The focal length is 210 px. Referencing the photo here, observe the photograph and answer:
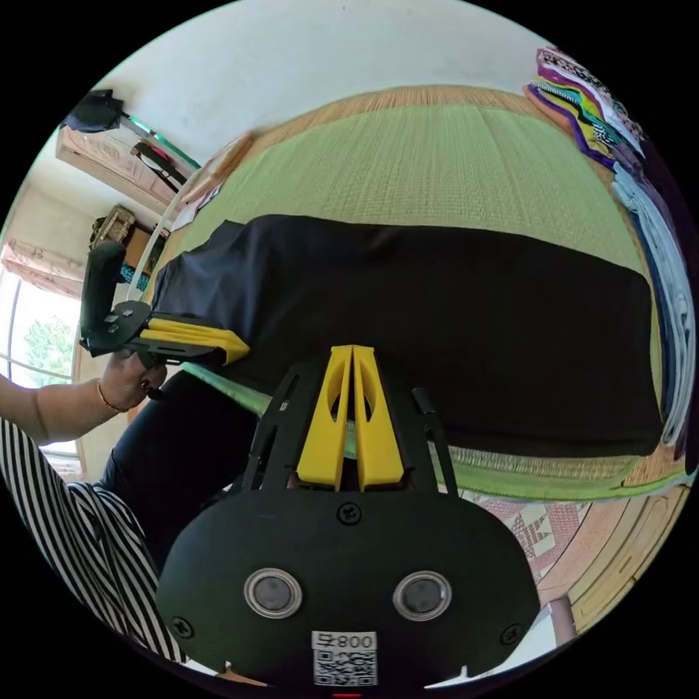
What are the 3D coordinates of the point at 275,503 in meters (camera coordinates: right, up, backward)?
(-0.020, -0.042, -0.045)

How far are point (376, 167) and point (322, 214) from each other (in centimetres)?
14.2

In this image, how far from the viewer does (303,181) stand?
369mm

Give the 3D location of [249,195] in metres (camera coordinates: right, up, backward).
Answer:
(-0.291, 0.449, -0.465)

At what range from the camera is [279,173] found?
0.427 metres

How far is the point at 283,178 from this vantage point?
410mm

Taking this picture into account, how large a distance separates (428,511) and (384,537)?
0.014 m

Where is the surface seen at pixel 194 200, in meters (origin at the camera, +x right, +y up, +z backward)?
(-0.787, 0.759, -0.710)

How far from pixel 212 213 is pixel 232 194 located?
4.19 inches

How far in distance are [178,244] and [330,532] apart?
112.2 centimetres

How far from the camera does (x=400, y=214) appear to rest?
255mm

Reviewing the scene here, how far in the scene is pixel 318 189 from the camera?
339 millimetres

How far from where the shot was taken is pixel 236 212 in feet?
1.536

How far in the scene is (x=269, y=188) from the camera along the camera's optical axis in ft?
1.392

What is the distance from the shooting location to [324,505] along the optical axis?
0.045 meters

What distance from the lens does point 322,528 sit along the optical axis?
0.132ft
